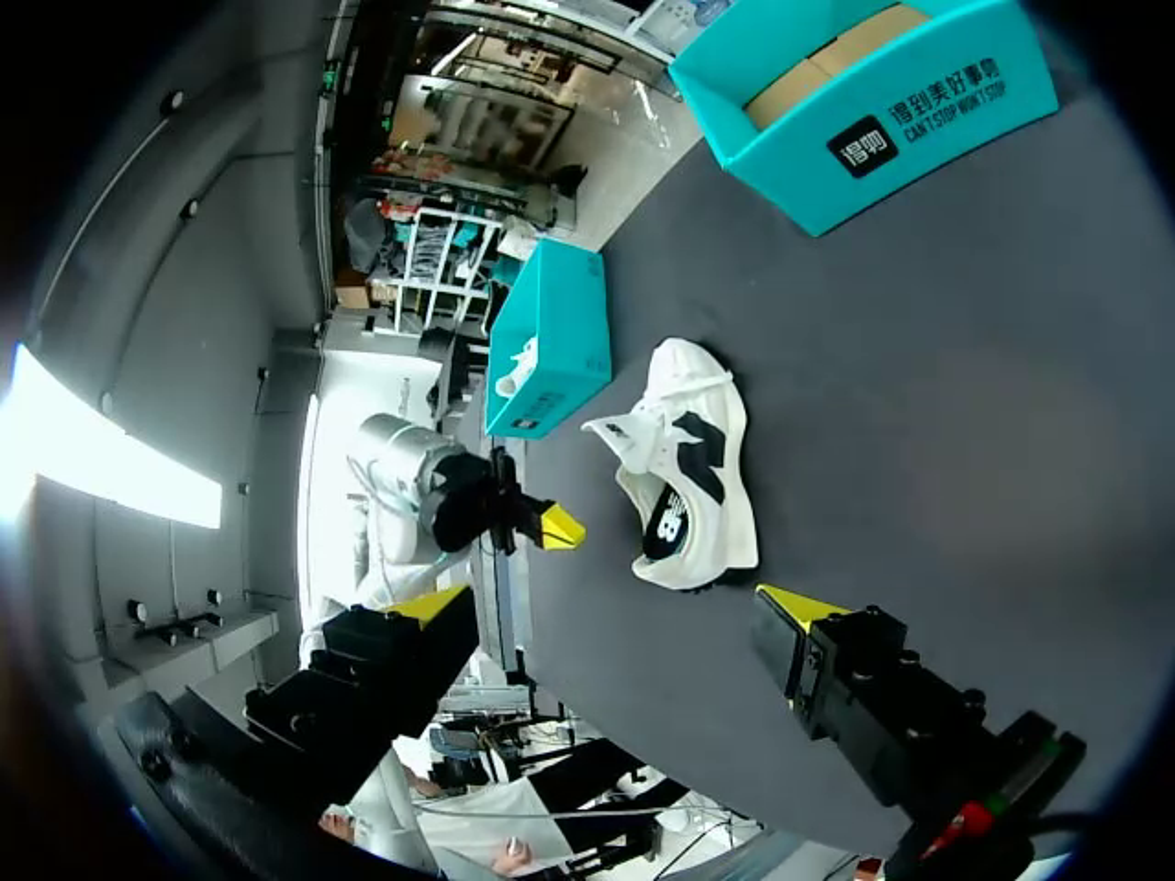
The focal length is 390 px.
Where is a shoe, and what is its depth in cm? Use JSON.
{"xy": [680, 441], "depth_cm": 38.1}
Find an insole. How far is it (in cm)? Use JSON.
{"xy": [667, 531], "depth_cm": 38.7}
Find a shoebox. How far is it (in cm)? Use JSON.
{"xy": [557, 303], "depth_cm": 63.5}
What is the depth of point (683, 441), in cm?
38.2
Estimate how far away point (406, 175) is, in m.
2.210
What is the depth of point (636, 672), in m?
0.535
